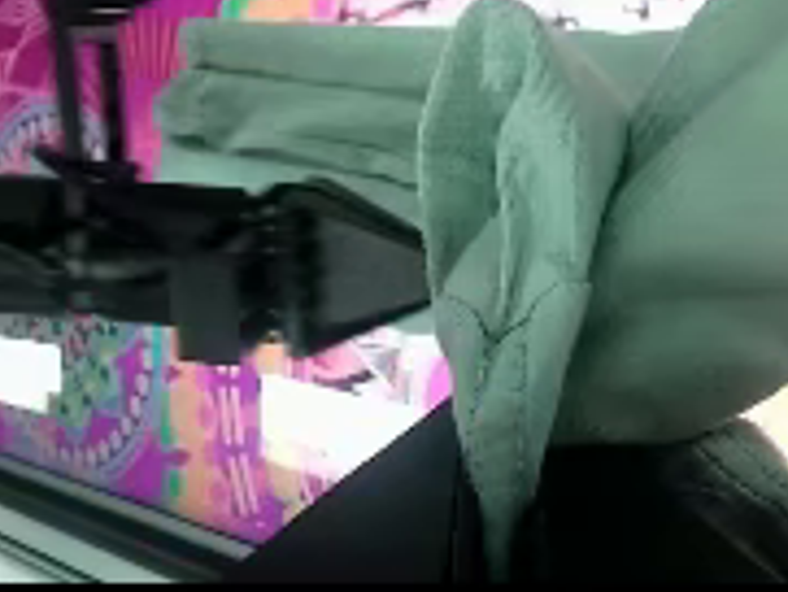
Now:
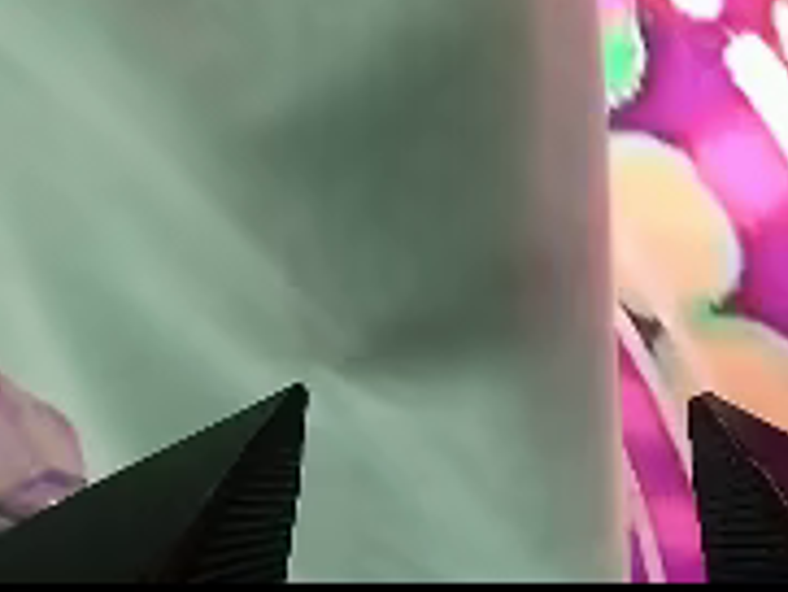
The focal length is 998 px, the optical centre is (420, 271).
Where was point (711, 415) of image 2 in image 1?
on the gripper
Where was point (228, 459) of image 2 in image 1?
on the gripper
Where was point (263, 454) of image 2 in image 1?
on the gripper
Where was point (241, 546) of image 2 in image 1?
on the gripper
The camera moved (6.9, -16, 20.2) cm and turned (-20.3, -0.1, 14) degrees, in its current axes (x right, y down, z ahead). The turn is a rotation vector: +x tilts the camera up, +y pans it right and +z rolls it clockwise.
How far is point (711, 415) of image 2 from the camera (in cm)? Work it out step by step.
Match in image 1: it moves with the camera, so can't triangulate
Estimated depth ~ 15.9 cm
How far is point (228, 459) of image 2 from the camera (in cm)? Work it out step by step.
Match in image 1: it moves with the camera, so can't triangulate
Estimated depth ~ 13.5 cm
